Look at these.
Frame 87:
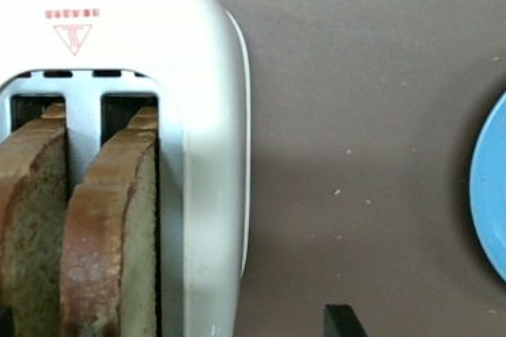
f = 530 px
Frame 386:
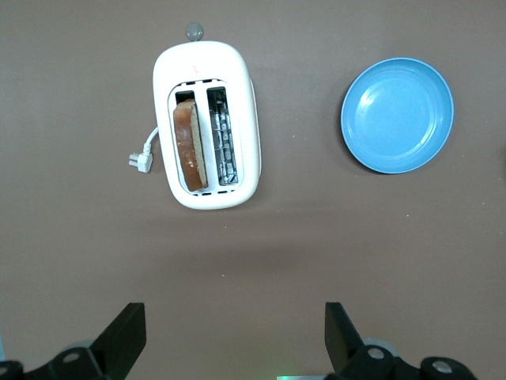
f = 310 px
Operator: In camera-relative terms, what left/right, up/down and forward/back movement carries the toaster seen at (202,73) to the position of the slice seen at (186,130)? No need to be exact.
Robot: Left 0.01 meters, down 0.08 meters, back 0.05 meters
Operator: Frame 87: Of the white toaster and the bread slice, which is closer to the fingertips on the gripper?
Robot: The bread slice
